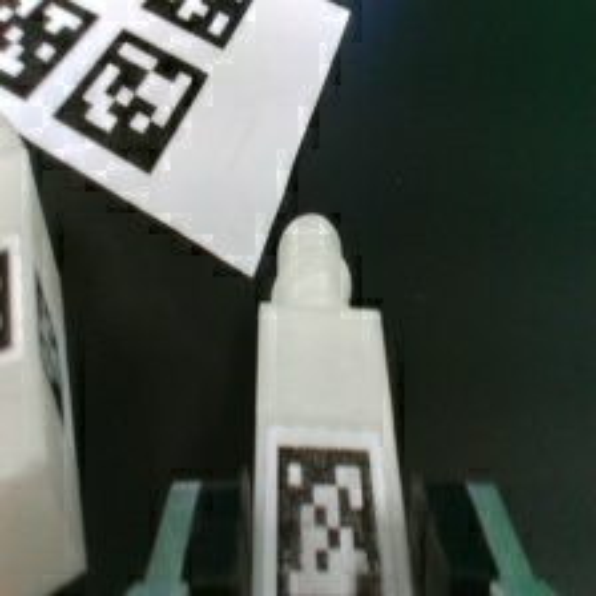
Find the distance between the surface at 514,504 and the camera. Roughly is fine. Roughly 0.13 meters
What depth would a depth sensor at the camera report for the surface at 344,232? Roughly is fine. Roughly 0.17 meters
Out of the surface at 67,113 and the surface at 379,299, which one is the farther away? The surface at 67,113
distance from camera to the surface at 562,270? Roughly is fine. Roughly 0.17 meters
In three-dimensional space, how far apart are the surface at 216,182 and the surface at 379,299? Roughly is fine. Roughly 0.07 meters
